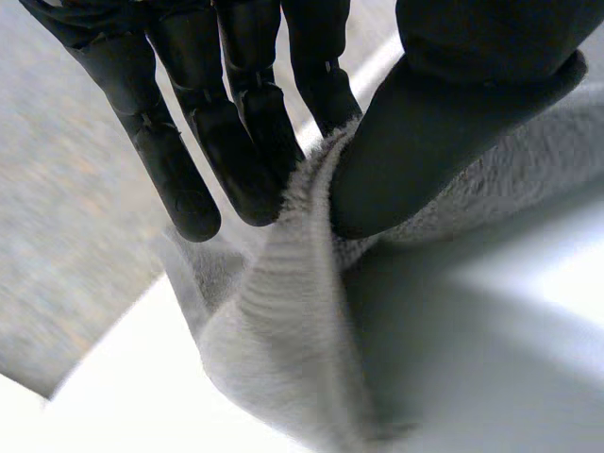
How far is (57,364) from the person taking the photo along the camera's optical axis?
1.837 feet

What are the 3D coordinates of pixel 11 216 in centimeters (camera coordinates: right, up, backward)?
(-40.5, 1.8, -51.1)

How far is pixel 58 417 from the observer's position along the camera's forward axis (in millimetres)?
441

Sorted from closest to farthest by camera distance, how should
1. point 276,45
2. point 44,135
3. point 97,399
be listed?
1. point 97,399
2. point 44,135
3. point 276,45

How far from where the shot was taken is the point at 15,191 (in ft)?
1.668

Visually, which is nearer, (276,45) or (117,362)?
(117,362)

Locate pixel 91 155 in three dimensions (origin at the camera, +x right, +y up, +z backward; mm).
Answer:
(-309, 109, -537)

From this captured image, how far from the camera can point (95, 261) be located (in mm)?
560

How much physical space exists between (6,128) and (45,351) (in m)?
0.325

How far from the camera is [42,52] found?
498mm

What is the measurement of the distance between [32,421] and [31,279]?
19.0 cm

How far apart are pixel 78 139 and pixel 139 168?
8.8cm

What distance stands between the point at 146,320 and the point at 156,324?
46 mm

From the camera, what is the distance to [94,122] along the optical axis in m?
0.533

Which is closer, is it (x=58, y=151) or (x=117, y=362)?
(x=117, y=362)

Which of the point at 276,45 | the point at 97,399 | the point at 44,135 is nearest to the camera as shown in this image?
the point at 97,399

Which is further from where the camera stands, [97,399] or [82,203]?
[82,203]

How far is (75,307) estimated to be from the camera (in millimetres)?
558

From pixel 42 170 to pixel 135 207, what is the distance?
0.130m

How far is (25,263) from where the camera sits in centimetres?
52.6

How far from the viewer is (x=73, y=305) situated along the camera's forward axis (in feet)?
1.826

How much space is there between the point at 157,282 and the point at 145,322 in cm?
13.1

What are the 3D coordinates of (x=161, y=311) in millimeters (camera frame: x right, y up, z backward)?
(-174, -101, -455)
